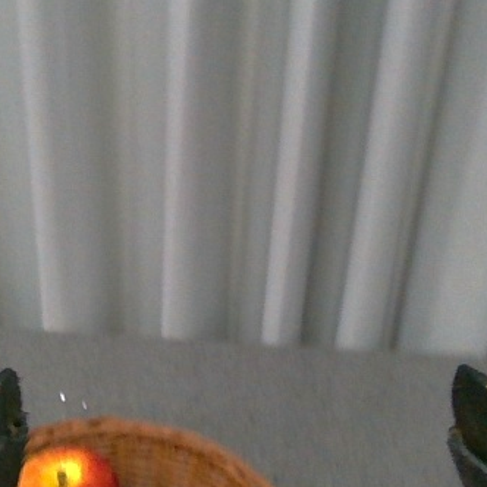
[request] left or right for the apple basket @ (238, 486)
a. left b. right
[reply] b
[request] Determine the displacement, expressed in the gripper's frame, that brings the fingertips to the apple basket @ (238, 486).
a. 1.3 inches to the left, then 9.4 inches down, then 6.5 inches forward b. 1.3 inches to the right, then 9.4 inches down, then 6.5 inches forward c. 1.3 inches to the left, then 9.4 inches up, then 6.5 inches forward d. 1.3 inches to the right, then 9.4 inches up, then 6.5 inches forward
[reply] b
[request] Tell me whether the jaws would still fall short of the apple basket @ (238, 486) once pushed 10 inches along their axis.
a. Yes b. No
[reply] b
